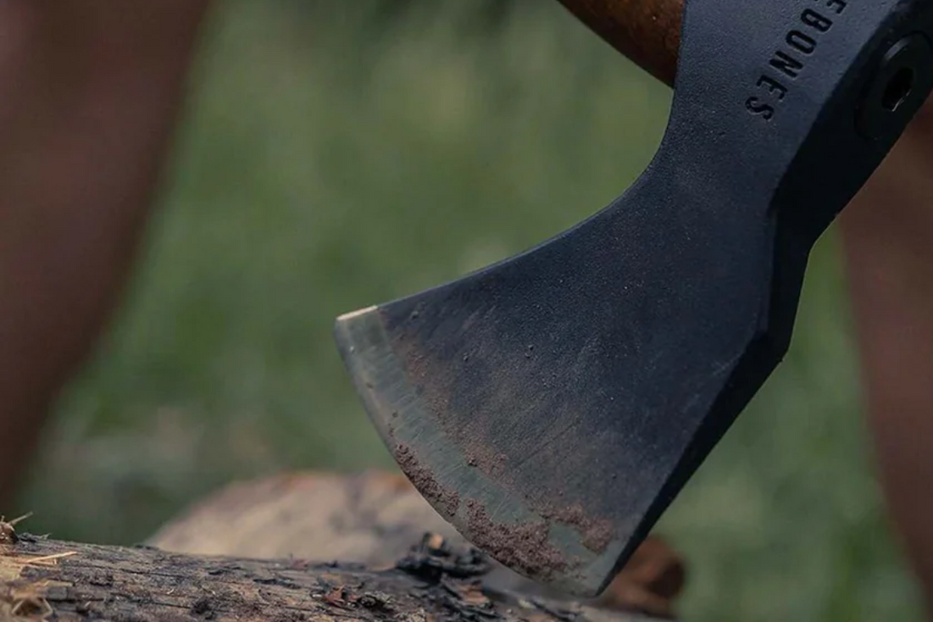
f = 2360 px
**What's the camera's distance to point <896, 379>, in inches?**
28.7 in.

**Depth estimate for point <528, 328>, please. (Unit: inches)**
20.1 in.

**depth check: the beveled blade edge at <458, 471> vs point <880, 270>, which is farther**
Point <880, 270>.

